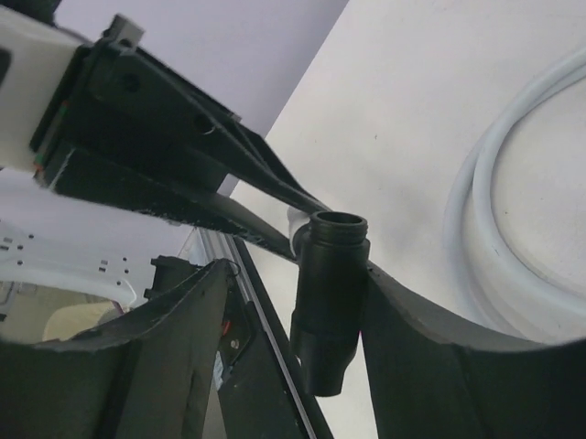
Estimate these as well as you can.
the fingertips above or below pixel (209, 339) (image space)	above
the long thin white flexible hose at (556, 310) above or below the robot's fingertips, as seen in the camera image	below
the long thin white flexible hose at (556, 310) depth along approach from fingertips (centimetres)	3.3
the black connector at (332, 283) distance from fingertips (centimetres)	2.8
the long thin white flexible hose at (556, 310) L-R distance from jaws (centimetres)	19.0 right
